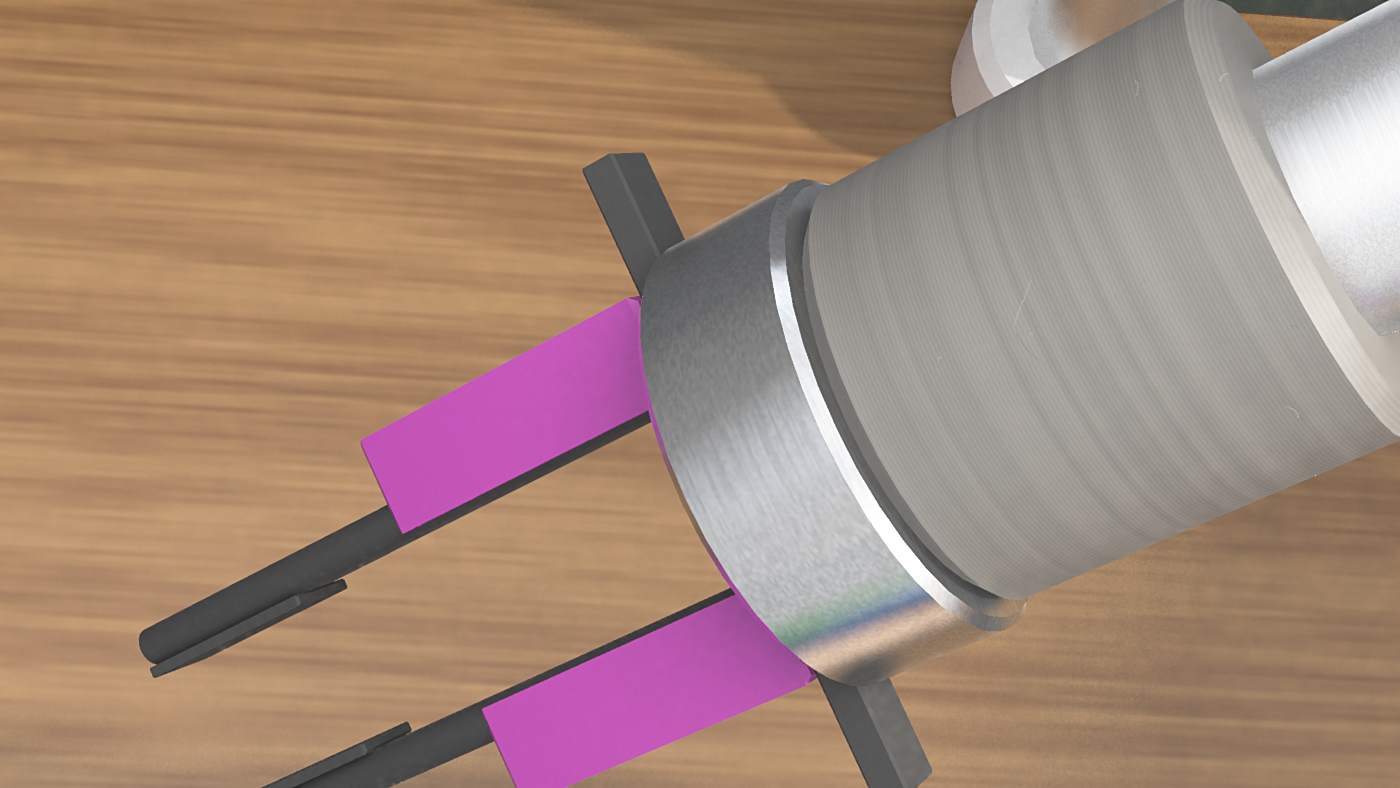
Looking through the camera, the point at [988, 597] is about 12 inches away.
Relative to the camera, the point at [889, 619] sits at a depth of 12 inches.
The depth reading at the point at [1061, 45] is 22 inches.
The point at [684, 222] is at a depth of 23 inches.
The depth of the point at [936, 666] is 21 inches.
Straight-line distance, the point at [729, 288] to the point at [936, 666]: 10 inches.
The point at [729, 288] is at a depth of 12 inches.
